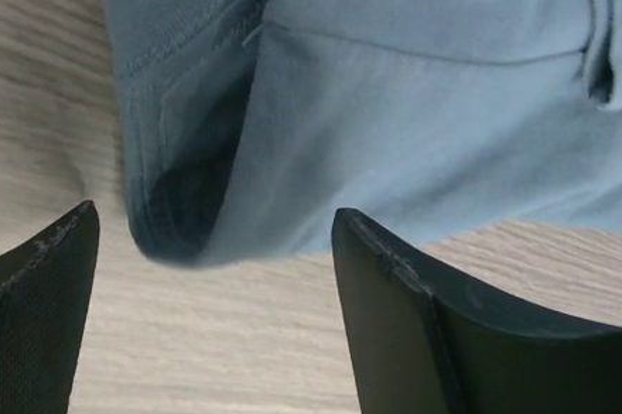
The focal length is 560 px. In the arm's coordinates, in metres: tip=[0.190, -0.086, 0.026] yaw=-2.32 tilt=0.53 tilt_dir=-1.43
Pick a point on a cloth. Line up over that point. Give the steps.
Cloth: pixel (405, 16)
Going straight down, the gripper lands at: (208, 201)
Error right in the image ≈ 0.054 m
Error up in the image ≈ 0.049 m
Image right, in the arm's axes = (cos(yaw), sin(yaw)) = (cos(-2.32), sin(-2.32)) = (-0.681, -0.732)
Image up, in the arm's axes = (-sin(yaw), cos(yaw)) = (0.732, -0.681)
Move = error right × image right + error up × image up = 0.054 × (-0.681, -0.732) + 0.049 × (0.732, -0.681) = (-0.001, -0.073) m
New position = tip + move = (0.190, -0.086) + (-0.001, -0.073) = (0.189, -0.159) m
Length of the move = √((-0.001)² + (-0.073)²) = 0.073 m
Lined up before the move (within 0.02 m)? 0.073 ≥ 0.02, so no
